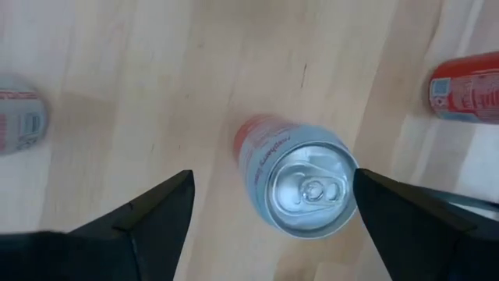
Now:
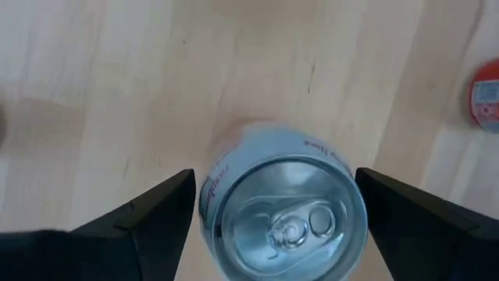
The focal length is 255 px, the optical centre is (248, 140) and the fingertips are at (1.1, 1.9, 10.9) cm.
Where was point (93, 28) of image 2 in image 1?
[124, 32]
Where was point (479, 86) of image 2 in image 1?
[434, 82]
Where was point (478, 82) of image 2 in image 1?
[434, 79]
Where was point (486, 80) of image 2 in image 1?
[440, 78]
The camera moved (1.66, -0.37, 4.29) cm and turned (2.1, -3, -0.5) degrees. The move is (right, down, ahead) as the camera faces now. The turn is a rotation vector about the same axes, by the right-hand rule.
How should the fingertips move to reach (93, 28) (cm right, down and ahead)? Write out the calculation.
Same point in image 1: (124, 32)
Lens distortion: small
Without the rotation = (124, 32) rotated by (-2.1, 3, 0.5) degrees = (143, 44)
Shift in x = 143 - 93 = 50 px
Pixels from centre = 143 - 248 = -105 px
Depth = (focal length * move right - pixels from centre * move ahead) / shift = (255 * 1.66 - (-105) * 4.29) / 50 = (423.3 - (-450.45)) / 50 = 873.75 / 50 = 17.5 cm
Right of the camera ~ -10.8 cm
Down from the camera ~ -7.8 cm
From the fingertips = (right, down, depth) - fingertips = (-10.8, -7.8, 17.5) - (1.1, 1.9, 10.9) = (-11.9, -9.7, 6.6) cm
Would closing now pinch that exact spot? no
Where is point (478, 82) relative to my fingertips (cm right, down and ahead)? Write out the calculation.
Same point in image 1: (434, 79)
Lens distortion: small
Without the rotation = (434, 79) rotated by (-2.1, 3, 0.5) degrees = (454, 88)
Shift in x = 454 - 478 = -24 px
Pixels from centre = 454 - 248 = 206 px
Depth = (focal length * move right - pixels from centre * move ahead) / shift = (255 * 1.66 - 206 * 4.29) / (-24) = (423.3 - 883.74) / (-24) = -460.44 / (-24) = 19.2 cm
Right of the camera ~ 17.5 cm
Down from the camera ~ -4.5 cm
From the fingertips = (right, down, depth) - fingertips = (17.5, -4.5, 19.2) - (1.1, 1.9, 10.9) = (16.4, -6.4, 8.3) cm
Would closing now pinch that exact spot? no
